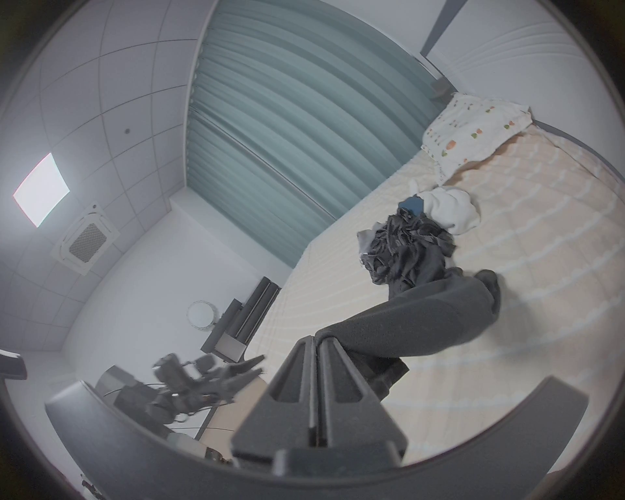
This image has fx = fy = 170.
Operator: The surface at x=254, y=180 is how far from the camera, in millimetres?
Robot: 2118
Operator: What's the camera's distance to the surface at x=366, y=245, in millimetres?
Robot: 630
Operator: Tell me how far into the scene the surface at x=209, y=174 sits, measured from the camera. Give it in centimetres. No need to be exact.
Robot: 237
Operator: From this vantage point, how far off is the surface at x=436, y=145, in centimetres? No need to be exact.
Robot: 59
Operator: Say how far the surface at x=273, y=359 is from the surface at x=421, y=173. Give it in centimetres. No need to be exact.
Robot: 123
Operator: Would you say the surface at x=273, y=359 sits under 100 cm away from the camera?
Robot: yes
